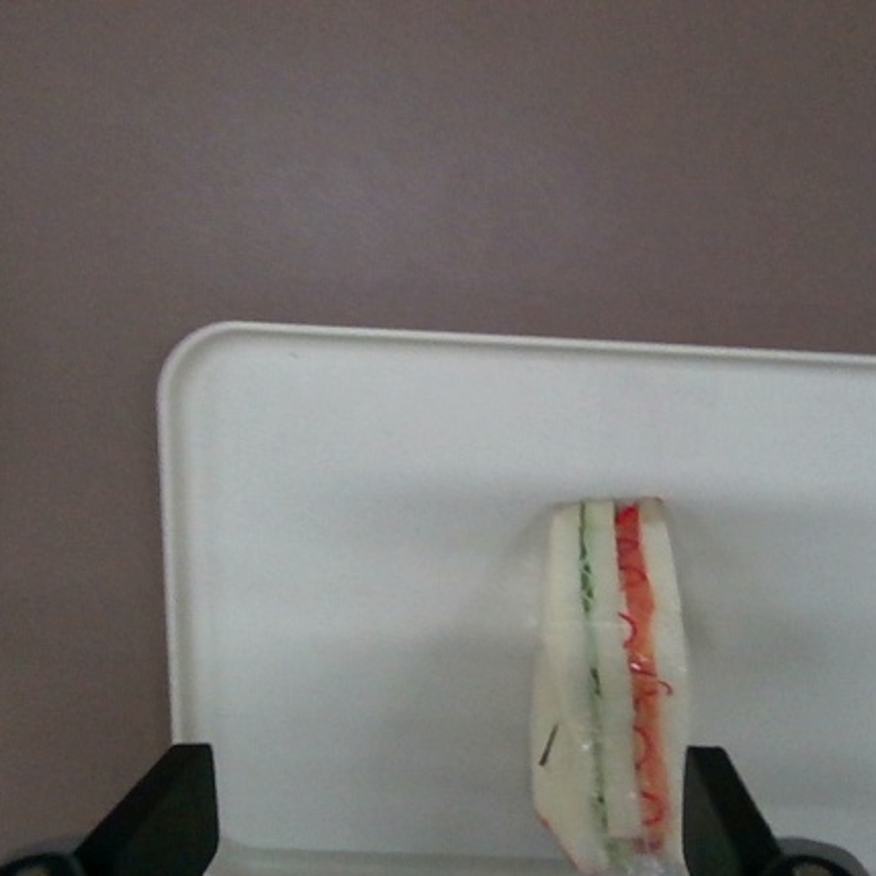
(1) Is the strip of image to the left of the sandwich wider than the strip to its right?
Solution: Yes
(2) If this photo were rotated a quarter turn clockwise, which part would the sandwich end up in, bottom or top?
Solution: Bottom
